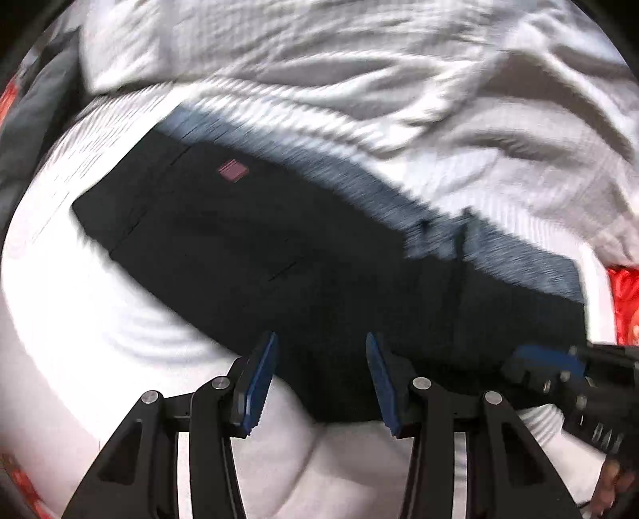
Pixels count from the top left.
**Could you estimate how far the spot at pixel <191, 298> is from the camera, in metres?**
0.154 metres.

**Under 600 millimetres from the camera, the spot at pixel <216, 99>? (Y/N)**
Y.

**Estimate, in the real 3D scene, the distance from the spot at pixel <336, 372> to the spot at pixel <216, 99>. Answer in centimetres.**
35.1 centimetres.

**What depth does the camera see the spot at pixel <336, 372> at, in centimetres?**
15.3 centimetres.

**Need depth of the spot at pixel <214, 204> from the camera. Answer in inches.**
6.8 inches.

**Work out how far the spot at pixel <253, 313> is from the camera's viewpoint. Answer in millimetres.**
158 millimetres.

